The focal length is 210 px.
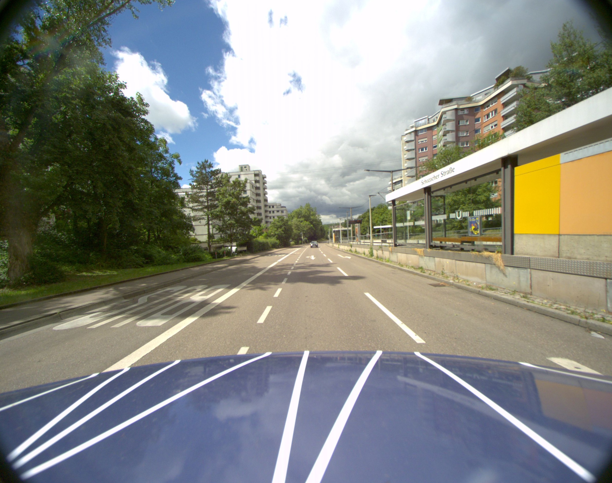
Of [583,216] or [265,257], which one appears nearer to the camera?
[583,216]

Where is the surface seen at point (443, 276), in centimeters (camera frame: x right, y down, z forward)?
(495, 118, 780)

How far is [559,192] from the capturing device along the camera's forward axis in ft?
13.6

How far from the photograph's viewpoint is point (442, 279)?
7515 millimetres

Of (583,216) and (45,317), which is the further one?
(45,317)

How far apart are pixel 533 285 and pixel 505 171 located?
8.96 ft

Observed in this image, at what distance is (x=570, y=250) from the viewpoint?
4.01 meters

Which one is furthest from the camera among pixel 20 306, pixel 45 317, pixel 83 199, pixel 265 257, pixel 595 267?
pixel 265 257

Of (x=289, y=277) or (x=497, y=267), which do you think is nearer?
(x=497, y=267)

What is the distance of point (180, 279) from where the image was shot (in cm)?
990

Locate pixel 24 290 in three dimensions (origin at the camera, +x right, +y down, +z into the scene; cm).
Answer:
(-1013, 167, 771)

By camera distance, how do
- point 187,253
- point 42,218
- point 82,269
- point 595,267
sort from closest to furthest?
1. point 595,267
2. point 42,218
3. point 82,269
4. point 187,253

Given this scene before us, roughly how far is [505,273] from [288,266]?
424 inches

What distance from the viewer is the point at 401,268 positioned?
10566 mm

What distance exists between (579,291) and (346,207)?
173 ft

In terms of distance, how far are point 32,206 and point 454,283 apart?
49.3ft

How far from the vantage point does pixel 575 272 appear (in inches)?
153

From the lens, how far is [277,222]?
5020 centimetres

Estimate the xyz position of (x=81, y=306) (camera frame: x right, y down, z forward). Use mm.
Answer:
(-6131, 1706, 5843)

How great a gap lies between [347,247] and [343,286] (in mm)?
20792

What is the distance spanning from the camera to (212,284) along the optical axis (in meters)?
9.01

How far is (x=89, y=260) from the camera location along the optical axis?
13.0 meters

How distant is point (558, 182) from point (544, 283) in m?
2.03
